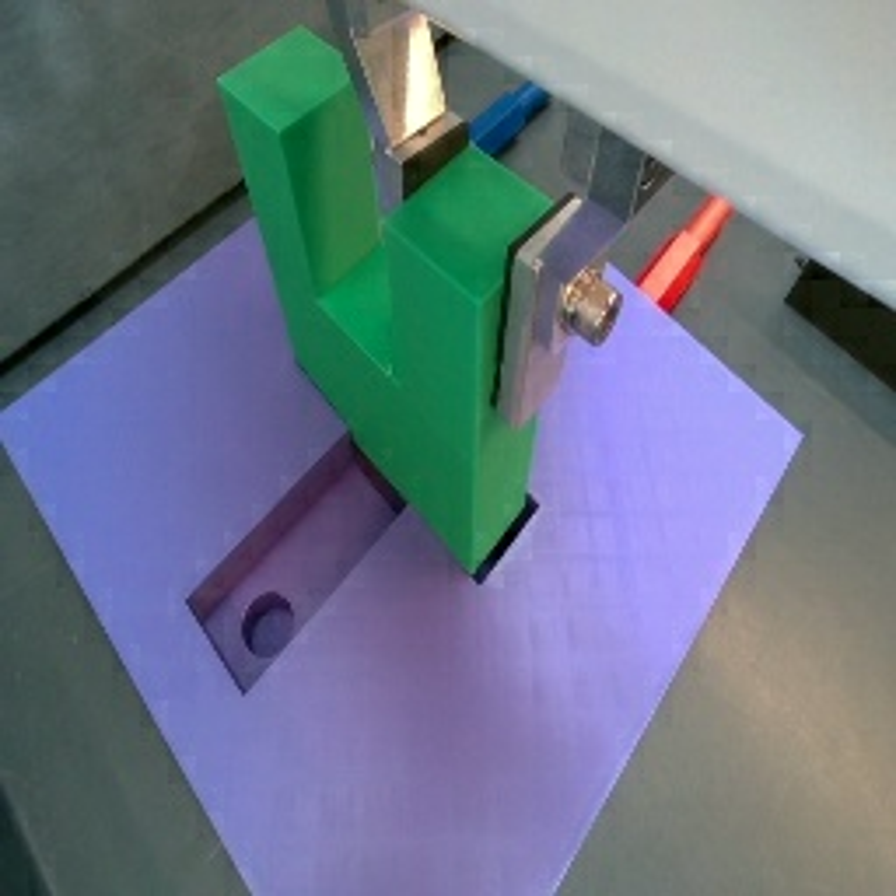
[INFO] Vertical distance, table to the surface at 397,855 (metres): 0.053
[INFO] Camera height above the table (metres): 0.237
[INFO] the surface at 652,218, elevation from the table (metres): 0.000
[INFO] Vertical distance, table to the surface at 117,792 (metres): 0.000
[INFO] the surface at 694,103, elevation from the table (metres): 0.198
